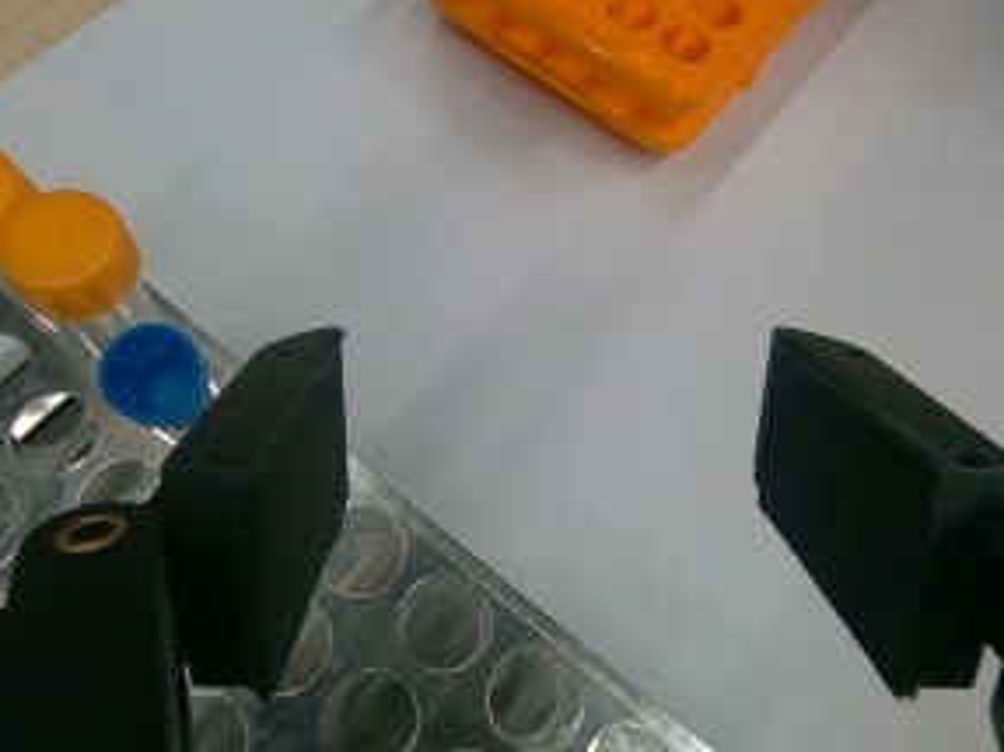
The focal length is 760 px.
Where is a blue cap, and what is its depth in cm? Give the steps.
Location: (155, 376)
Endpoints: (99, 374), (208, 374)
Apparent span = 208 - 99 = 109 px
Actual span ≈ 1.7 cm
Distance = focal length * actual span / apparent span = 760 * 1.7 / 109 = 11.9 cm
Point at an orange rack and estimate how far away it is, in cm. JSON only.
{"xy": [638, 5], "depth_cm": 27.1}
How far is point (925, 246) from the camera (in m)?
0.29
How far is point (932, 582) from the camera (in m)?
0.07
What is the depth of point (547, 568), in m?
0.23
